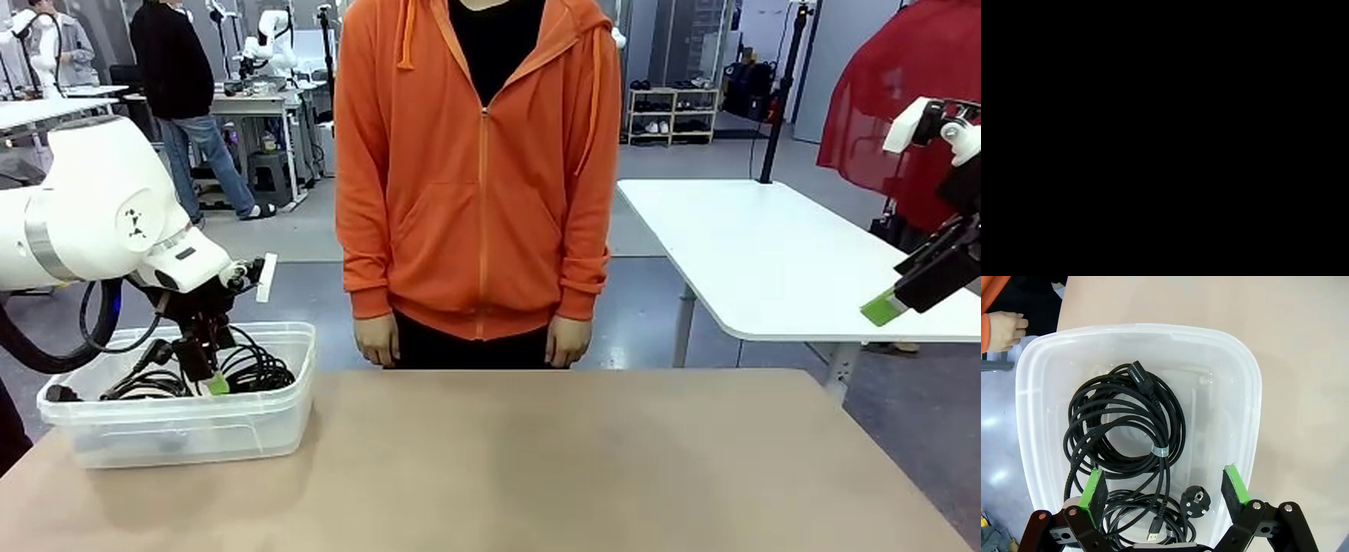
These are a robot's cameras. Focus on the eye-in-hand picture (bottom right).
Q: Of the two, the surface at (1144, 351) and the surface at (1198, 412), which one is farther back?
A: The surface at (1198, 412)
Q: How far off is the surface at (988, 404) from whoever took this picture? No need to be exact.
A: 1445 millimetres
Q: Estimate how far from the lens the surface at (1124, 389) is. No need to be exact.
A: 207 millimetres
